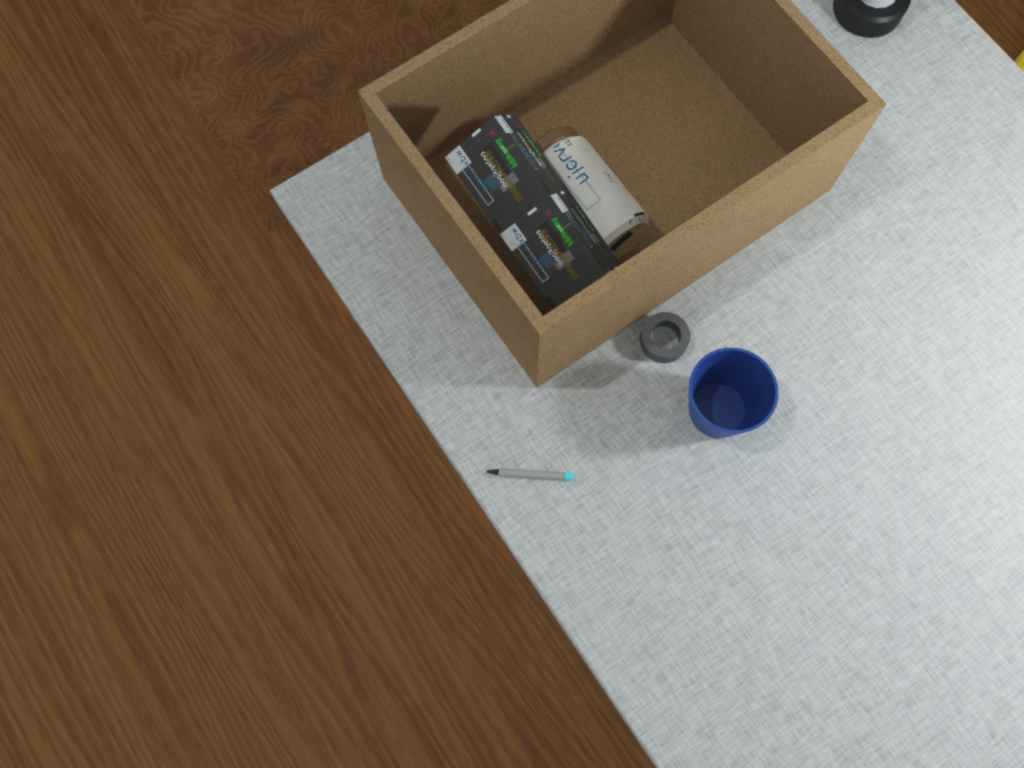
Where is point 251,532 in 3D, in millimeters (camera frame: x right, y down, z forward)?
(-458, 261, 1648)

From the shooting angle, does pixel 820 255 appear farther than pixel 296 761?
No

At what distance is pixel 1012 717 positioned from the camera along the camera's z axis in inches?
34.93

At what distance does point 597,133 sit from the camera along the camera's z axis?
3.494 feet

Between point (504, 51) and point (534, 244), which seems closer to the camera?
point (534, 244)

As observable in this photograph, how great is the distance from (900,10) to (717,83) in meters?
0.22

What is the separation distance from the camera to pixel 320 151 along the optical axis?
5.536ft

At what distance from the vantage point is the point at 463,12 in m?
1.59

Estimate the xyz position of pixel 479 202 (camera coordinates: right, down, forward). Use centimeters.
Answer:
(-3.1, -17.5, 90.5)

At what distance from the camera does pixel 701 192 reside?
1.04m

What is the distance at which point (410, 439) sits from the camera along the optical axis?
1.69m

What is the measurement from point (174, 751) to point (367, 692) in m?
0.33

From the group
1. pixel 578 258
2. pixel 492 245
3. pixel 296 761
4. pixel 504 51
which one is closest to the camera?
pixel 578 258

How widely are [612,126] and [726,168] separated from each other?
137mm

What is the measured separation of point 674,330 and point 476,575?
0.77 meters

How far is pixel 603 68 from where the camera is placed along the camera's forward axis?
1.09 metres

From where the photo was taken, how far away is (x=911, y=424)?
0.97m

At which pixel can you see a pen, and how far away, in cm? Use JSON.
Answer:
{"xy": [531, 474], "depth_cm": 95.0}
